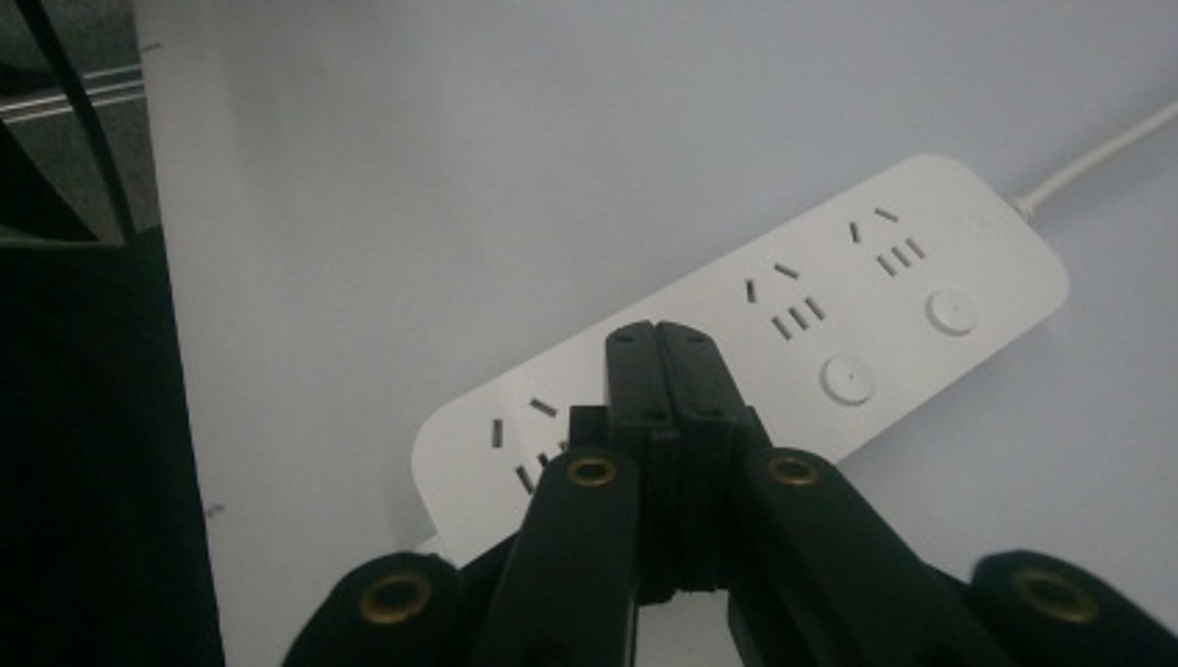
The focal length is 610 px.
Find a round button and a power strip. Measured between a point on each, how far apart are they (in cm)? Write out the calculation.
Round button: at (848, 382), depth ≈ 16.8 cm
Power strip: at (857, 309), depth ≈ 17.8 cm
Gap in the image plane ≈ 2.2 cm
Depth gap = 17.8 - 16.8 = 1.0 cm
Total distance = √(gap in the image plane² + depth gap²) = √(2.2² + 1.0²) = 2.4 cm
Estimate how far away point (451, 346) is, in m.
0.20
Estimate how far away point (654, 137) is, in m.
0.24
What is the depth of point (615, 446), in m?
0.08
